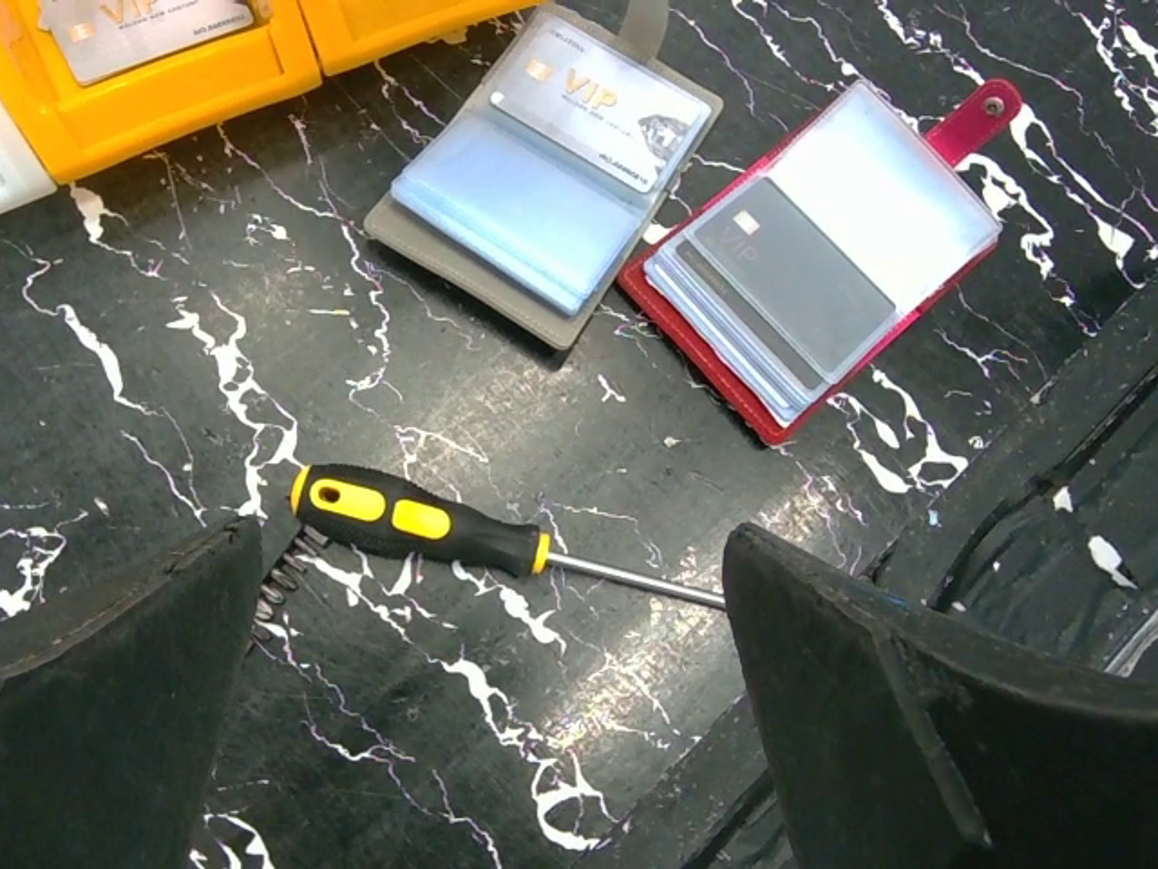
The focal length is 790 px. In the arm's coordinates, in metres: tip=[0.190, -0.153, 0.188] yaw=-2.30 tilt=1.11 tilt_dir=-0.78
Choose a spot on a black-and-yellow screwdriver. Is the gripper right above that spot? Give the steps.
Black-and-yellow screwdriver: at (364, 506)
Spot straight below the gripper: (456, 586)
Offset right in the image ≈ -0.037 m
Offset up in the image ≈ 0.028 m
Image right, in the arm's axes = (cos(yaw), sin(yaw)) = (cos(-2.30), sin(-2.30)) = (-0.666, -0.746)
Image up, in the arm's axes = (-sin(yaw), cos(yaw)) = (0.746, -0.666)
Move = offset right × image right + offset up × image up = -0.037 × (-0.666, -0.746) + 0.028 × (0.746, -0.666) = (0.046, 0.009) m
New position = tip + move = (0.190, -0.153) + (0.046, 0.009) = (0.236, -0.144) m
Distance to move = √(0.046² + 0.009²) = 0.047 m
Lined up (within 0.02 m)? 0.047 ≥ 0.02, so no
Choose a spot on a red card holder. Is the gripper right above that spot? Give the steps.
Red card holder: at (981, 116)
Spot straight below the gripper: (456, 586)
Offset right in the image ≈ 0.241 m
Offset up in the image ≈ 0.213 m
Image right, in the arm's axes = (cos(yaw), sin(yaw)) = (cos(-2.30), sin(-2.30)) = (-0.666, -0.746)
Image up, in the arm's axes = (-sin(yaw), cos(yaw)) = (0.746, -0.666)
Move = offset right × image right + offset up × image up = 0.241 × (-0.666, -0.746) + 0.213 × (0.746, -0.666) = (-0.002, -0.322) m
New position = tip + move = (0.190, -0.153) + (-0.002, -0.322) = (0.188, -0.475) m
Distance to move = √((-0.002)² + (-0.322)²) = 0.322 m
Lined up (within 0.02 m)? 0.322 ≥ 0.02, so no
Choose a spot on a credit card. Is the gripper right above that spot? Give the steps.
Credit card: at (570, 89)
Spot straight below the gripper: (456, 586)
Offset right in the image ≈ 0.050 m
Offset up in the image ≈ 0.226 m
Image right, in the arm's axes = (cos(yaw), sin(yaw)) = (cos(-2.30), sin(-2.30)) = (-0.666, -0.746)
Image up, in the arm's axes = (-sin(yaw), cos(yaw)) = (0.746, -0.666)
Move = offset right × image right + offset up × image up = 0.050 × (-0.666, -0.746) + 0.226 × (0.746, -0.666) = (0.135, -0.188) m
New position = tip + move = (0.190, -0.153) + (0.135, -0.188) = (0.325, -0.341) m
Distance to move = √(0.135² + (-0.188)²) = 0.231 m
Lined up (within 0.02 m)? 0.231 ≥ 0.02, so no
